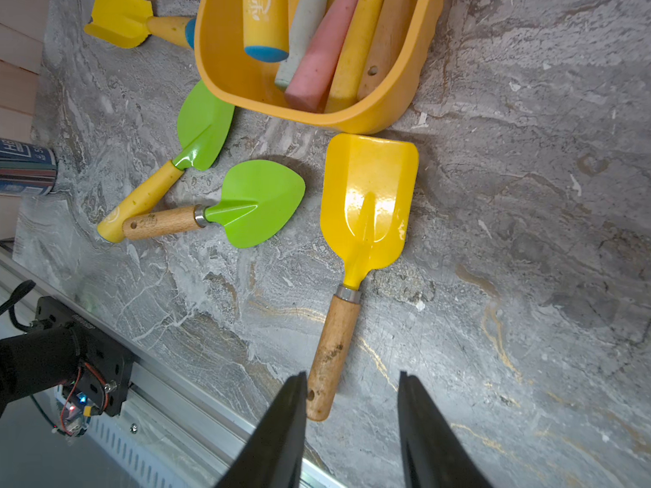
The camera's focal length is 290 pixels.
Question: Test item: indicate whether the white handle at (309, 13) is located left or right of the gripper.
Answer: Left, judging by the image.

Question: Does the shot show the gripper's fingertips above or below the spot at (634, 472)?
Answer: The gripper's fingertips appear above the spot at (634, 472) in the shot.

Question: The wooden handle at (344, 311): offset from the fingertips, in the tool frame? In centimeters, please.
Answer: Move 0.9 centimeters left, 5.5 centimeters down and 9.7 centimeters forward.

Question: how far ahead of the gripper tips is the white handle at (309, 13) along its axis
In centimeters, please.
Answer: Roughly 20.1 centimeters ahead of the tips.

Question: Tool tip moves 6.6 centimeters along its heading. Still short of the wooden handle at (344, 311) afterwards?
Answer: yes

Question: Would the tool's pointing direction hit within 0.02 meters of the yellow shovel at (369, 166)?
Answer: no

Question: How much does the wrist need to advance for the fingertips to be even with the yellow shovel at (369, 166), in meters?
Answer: About 0.141 meters, forward only.

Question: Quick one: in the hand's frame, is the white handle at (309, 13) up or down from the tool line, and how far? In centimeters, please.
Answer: The TCP, moving up or down in the end effector's frame to center on the white handle at (309, 13), needs to go 12.5 centimeters up.

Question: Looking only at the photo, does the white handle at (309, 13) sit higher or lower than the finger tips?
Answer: The white handle at (309, 13) is higher in the photo.

